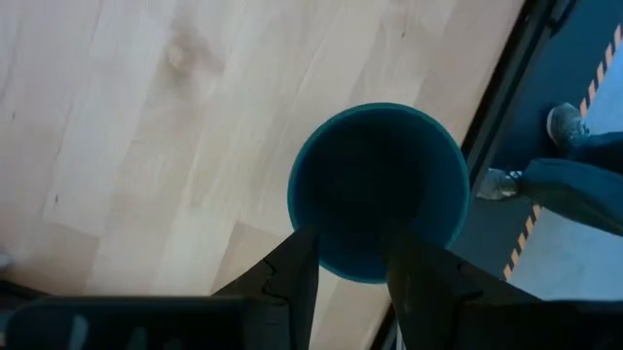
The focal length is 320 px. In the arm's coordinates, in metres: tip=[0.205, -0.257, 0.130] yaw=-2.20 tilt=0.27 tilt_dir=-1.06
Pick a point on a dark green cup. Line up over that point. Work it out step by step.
Dark green cup: at (380, 173)
Going straight down, the gripper lands at: (312, 191)
Error right in the image ≈ 0.046 m
Error up in the image ≈ 0.012 m
Image right, in the arm's axes = (cos(yaw), sin(yaw)) = (cos(-2.20), sin(-2.20)) = (-0.589, -0.808)
Image up, in the arm's axes = (-sin(yaw), cos(yaw)) = (0.808, -0.589)
Move = error right × image right + error up × image up = 0.046 × (-0.589, -0.808) + 0.012 × (0.808, -0.589) = (-0.017, -0.044) m
Goal = tip + move = (0.205, -0.257) + (-0.017, -0.044) = (0.188, -0.301) m
Distance to move = √((-0.017)² + (-0.044)²) = 0.047 m
Lined up to begin with (within 0.02 m)? 0.047 ≥ 0.02, so no
